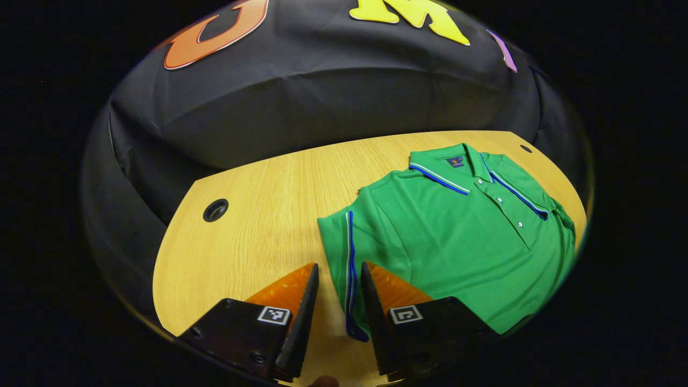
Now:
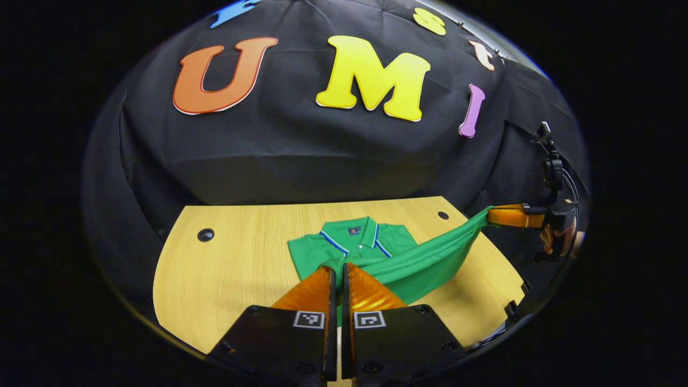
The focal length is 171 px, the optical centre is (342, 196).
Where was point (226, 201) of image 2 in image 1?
[248, 159]
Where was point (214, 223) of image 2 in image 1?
[229, 191]
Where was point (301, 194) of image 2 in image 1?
[360, 126]
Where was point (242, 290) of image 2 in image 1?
hidden
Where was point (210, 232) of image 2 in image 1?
[224, 204]
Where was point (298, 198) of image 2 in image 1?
[356, 134]
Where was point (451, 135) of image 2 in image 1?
[502, 65]
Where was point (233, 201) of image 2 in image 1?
[258, 156]
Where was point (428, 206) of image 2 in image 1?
[508, 139]
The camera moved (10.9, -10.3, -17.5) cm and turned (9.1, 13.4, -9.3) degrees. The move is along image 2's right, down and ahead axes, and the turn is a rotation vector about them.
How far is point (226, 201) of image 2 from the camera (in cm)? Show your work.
In image 1: (248, 159)
Lens distortion: too large to triangulate
Estimated depth ≈ 46.5 cm
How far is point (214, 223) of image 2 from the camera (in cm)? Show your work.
In image 1: (229, 191)
Lens distortion: too large to triangulate
Estimated depth ≈ 39.0 cm
